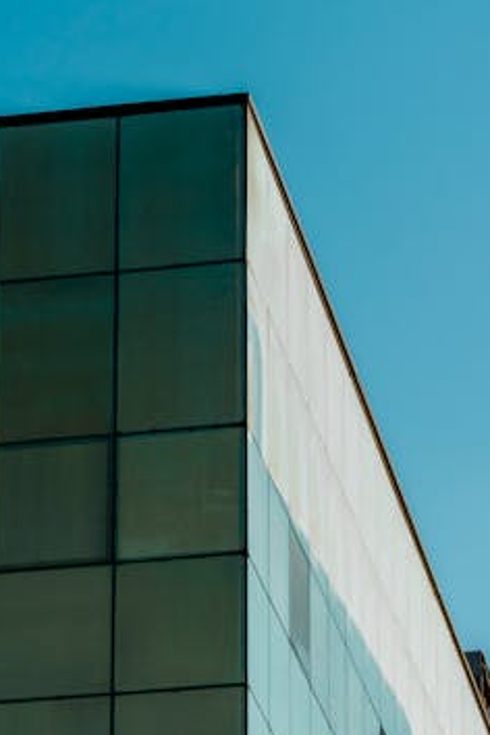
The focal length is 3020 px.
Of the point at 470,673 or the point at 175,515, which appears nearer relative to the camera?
the point at 175,515

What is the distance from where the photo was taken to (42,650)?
46.1 m

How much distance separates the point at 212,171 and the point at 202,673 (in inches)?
328

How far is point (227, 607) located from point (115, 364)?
4.43 m

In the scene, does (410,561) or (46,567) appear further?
(410,561)

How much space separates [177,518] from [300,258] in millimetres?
7718

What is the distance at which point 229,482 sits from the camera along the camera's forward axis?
153ft

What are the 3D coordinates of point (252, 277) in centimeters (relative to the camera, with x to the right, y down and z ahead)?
(12, -145, 4842)

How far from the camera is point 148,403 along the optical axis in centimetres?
4739

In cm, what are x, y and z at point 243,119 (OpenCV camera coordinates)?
(-2, -405, 4925)

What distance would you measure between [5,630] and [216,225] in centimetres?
732

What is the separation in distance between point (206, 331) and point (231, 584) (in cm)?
415

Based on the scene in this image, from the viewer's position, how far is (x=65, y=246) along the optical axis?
1908 inches

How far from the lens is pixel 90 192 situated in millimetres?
48735

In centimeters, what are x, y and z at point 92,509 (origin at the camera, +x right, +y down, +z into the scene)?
(-237, 221, 4686)

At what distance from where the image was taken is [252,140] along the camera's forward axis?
49.4 m

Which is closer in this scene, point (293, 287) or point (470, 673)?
point (293, 287)

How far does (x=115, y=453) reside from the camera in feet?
155

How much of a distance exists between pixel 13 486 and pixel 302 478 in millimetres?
6265

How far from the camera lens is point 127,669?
4578cm

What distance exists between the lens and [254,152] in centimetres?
4951
